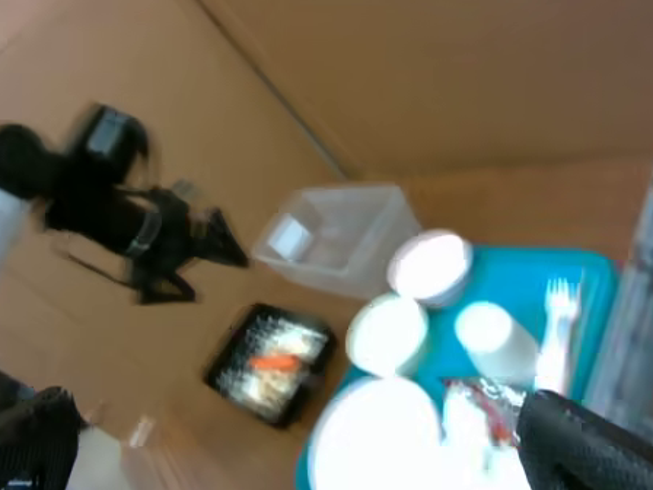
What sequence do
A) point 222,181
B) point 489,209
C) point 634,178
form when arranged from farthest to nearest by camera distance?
point 222,181 > point 489,209 > point 634,178

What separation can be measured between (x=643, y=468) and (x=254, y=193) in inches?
41.21

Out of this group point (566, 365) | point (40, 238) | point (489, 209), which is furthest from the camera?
point (40, 238)

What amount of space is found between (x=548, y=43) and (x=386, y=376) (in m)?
0.466

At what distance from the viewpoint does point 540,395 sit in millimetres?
92

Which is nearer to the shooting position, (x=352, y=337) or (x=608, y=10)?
(x=608, y=10)

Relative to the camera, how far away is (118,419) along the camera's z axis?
3.202 feet

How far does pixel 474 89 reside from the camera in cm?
71.7

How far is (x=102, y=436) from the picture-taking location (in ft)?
3.333

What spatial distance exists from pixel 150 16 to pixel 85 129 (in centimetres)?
60.0

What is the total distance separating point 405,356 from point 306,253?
44.4cm

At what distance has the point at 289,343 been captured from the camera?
84.1cm

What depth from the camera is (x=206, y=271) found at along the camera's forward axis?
1.041 meters

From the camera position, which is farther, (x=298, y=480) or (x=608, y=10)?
(x=298, y=480)

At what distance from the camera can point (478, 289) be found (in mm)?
659

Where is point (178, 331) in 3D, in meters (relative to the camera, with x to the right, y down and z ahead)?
(-0.327, 0.191, 1.026)

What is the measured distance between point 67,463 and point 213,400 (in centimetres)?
84.4

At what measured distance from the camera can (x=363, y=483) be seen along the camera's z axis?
56.7 centimetres

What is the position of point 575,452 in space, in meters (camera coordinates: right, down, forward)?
(0.041, 0.034, 0.080)

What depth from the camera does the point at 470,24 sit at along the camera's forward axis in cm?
63.2

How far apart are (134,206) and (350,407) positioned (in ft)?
1.282

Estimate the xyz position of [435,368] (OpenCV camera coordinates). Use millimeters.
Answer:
(138, 158, 618)

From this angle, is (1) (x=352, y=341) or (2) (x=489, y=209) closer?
(1) (x=352, y=341)
